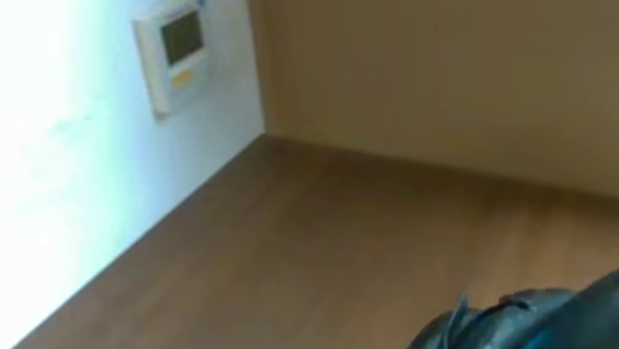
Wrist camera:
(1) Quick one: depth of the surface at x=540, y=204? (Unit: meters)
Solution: It's 0.842 meters away.
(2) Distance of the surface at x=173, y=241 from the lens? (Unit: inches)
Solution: Estimated at 33.1 inches.
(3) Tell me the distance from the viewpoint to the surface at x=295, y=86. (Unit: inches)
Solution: Maybe 40.1 inches.
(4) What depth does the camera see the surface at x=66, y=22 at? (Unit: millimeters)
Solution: Depth: 699 millimeters.
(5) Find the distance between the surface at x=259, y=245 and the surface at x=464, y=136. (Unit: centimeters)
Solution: Best guess: 34.2 centimeters.
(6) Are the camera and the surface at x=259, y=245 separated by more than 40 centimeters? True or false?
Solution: true
